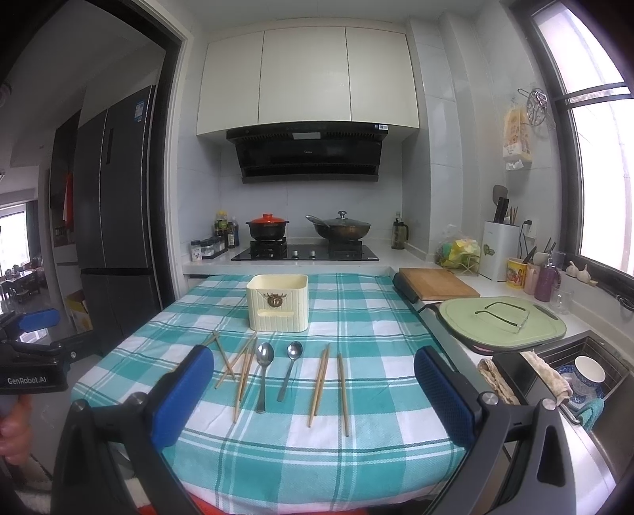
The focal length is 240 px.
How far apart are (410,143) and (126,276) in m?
1.85

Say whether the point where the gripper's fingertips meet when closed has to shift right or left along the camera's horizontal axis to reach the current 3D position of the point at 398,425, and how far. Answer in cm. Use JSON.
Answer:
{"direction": "right", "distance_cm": 13.7}

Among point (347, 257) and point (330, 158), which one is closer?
point (347, 257)

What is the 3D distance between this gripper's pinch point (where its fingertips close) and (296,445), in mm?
273

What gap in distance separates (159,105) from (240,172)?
30.53 inches

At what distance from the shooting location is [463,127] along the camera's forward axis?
0.89m

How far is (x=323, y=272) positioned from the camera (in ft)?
3.64

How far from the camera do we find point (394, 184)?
4.933 feet

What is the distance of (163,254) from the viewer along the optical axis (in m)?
1.04

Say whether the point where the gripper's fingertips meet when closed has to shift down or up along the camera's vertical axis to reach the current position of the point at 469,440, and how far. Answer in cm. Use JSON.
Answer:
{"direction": "down", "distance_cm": 2.0}

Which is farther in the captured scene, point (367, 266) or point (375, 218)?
point (375, 218)

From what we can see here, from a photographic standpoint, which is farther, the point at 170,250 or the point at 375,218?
the point at 375,218

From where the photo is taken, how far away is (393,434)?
305mm

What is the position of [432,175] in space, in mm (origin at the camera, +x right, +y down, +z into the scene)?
(588, -483, 1023)

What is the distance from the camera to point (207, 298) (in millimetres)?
857

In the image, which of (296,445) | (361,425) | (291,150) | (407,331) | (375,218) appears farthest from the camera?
(375,218)

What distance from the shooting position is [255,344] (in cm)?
57.4

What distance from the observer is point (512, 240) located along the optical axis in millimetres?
758

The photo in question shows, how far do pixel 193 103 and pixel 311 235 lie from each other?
1159 millimetres

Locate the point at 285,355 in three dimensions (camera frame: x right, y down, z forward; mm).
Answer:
(-62, 187, 538)

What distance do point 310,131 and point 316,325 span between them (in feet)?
3.32

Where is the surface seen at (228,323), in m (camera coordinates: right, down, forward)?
(-0.249, 0.144, 0.678)

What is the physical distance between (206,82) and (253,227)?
0.98 m

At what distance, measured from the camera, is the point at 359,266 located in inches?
43.04

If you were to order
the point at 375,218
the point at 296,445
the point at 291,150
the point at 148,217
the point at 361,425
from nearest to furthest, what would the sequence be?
the point at 296,445 < the point at 361,425 < the point at 148,217 < the point at 291,150 < the point at 375,218

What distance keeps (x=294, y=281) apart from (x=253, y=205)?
106.1 cm

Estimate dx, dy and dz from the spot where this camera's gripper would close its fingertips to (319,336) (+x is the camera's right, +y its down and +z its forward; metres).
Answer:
(0.018, 0.125, 0.489)
